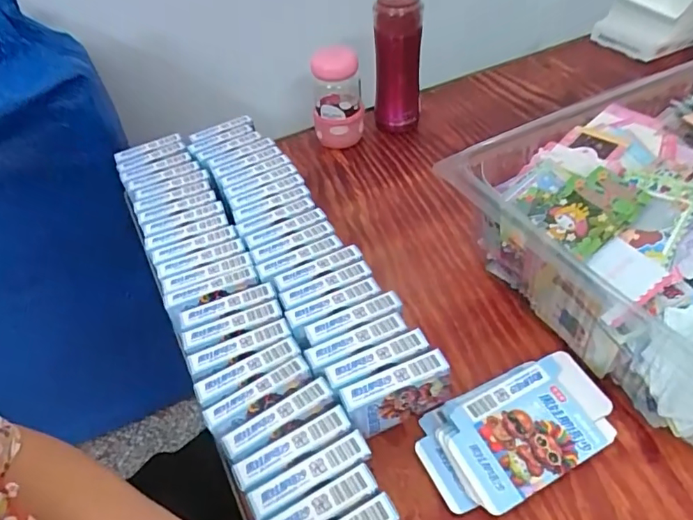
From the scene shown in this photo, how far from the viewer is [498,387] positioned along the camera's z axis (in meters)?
0.44

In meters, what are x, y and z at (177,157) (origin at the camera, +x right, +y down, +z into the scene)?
(-0.224, -0.135, 0.654)

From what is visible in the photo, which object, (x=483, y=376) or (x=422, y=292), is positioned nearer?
(x=483, y=376)

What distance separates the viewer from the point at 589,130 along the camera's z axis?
21.05 inches

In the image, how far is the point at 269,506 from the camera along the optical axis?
1.111 ft

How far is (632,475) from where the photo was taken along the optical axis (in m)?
0.40

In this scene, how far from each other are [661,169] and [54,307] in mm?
900

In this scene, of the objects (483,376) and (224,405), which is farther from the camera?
(483,376)

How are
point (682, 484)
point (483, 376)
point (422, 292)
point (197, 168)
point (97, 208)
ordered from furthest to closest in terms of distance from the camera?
point (97, 208) → point (197, 168) → point (422, 292) → point (483, 376) → point (682, 484)

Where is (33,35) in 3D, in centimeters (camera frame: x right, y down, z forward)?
(-42.1, -30.2, 66.4)

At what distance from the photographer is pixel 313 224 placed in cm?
54.0

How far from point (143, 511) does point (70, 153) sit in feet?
1.99

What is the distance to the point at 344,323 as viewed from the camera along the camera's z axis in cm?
44.7

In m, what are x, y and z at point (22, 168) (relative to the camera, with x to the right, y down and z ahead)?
(-0.485, -0.137, 0.738)

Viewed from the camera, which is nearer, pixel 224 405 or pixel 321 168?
pixel 224 405

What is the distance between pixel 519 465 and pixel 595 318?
13.7cm

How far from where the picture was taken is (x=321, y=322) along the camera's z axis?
1.471 feet

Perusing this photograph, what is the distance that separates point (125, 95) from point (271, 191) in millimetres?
673

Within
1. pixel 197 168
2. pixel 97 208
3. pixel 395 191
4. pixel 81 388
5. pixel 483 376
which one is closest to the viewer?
pixel 483 376

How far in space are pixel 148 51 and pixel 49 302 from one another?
0.48 meters

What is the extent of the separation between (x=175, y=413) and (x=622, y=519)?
39.80 inches

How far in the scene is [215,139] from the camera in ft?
2.24

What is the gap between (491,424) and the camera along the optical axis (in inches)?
16.38
